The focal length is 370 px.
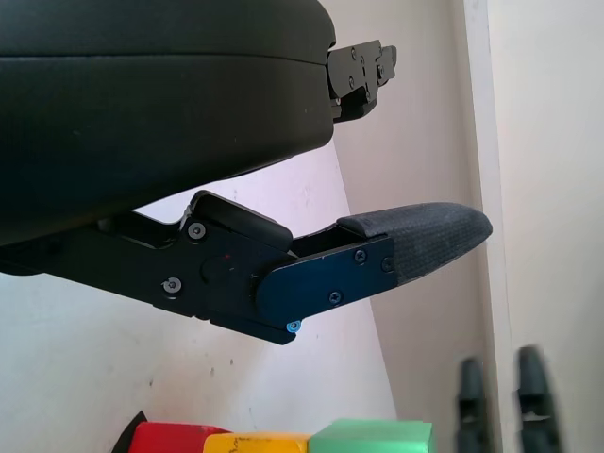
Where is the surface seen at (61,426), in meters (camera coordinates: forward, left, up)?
(0.154, 0.100, -0.085)

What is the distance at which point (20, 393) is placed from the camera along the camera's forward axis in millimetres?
142

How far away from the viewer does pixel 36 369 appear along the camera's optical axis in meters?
0.149

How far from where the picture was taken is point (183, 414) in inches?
8.79

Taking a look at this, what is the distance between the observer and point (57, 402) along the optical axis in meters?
0.154

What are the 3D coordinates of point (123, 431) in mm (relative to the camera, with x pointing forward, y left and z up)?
(180, 87, -103)

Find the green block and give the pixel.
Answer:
(370, 439)

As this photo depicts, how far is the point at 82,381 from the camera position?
16.6cm

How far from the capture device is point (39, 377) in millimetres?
149

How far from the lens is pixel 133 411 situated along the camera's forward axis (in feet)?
0.617

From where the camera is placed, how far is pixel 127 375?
0.189 metres
